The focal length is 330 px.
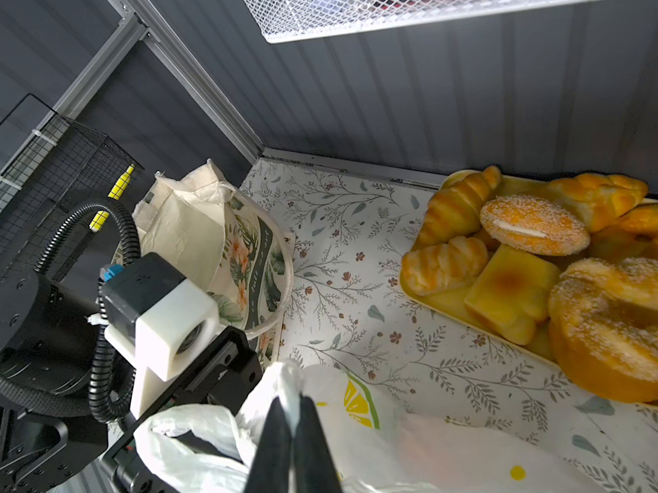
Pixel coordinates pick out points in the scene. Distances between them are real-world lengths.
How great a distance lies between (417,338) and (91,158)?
0.638 m

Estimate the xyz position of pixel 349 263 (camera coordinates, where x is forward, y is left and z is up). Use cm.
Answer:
(58.2, -3.1, -2.7)

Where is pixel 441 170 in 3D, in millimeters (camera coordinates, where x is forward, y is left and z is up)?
(598, -195, 128)

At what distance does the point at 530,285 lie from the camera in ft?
1.331

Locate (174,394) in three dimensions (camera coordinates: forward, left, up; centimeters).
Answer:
(18.8, 9.2, -8.1)

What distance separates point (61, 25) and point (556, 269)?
2.654 feet

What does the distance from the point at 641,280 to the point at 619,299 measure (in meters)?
0.024

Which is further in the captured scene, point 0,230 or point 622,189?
point 0,230

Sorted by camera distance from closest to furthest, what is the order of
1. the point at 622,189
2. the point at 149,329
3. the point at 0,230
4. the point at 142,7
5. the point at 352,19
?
the point at 149,329 → the point at 352,19 → the point at 622,189 → the point at 0,230 → the point at 142,7

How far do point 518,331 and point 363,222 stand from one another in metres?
0.288

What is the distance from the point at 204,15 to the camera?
20.65 inches

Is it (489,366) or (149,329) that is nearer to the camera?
(149,329)

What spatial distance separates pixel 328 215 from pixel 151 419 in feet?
1.699

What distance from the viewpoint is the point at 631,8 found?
289mm

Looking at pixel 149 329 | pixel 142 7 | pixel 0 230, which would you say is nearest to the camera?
pixel 149 329

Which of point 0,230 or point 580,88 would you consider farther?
point 0,230

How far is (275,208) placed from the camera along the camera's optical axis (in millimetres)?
724

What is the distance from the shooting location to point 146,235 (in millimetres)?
499

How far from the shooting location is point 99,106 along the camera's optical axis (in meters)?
0.568

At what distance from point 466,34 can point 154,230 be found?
501 millimetres

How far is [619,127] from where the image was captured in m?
0.386

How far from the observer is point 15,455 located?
0.206m

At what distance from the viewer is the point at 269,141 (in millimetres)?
826
